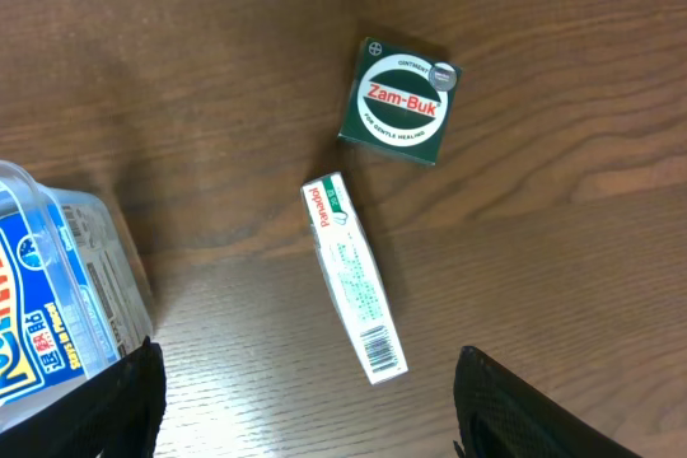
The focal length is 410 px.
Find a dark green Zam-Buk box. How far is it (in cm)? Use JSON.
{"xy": [405, 84], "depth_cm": 25.0}
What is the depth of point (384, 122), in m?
0.251
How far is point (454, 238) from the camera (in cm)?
28.4
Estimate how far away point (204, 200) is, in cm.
27.4
